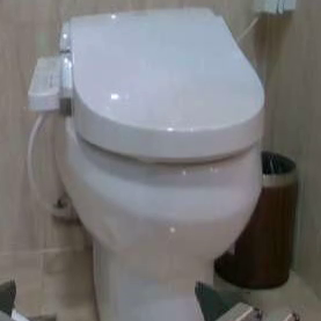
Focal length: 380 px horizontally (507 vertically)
Q: What distance separates the toilet @ (x=159, y=116) from pixel (x=216, y=168) in inches?
A: roughly 4.3 inches
Q: the depth at the toilet @ (x=159, y=116) in inches?
A: roughly 24.7 inches
Q: Tell me how far into the scene pixel (x=87, y=52) sits, measured from the camera. In inches, please.
A: roughly 32.1 inches
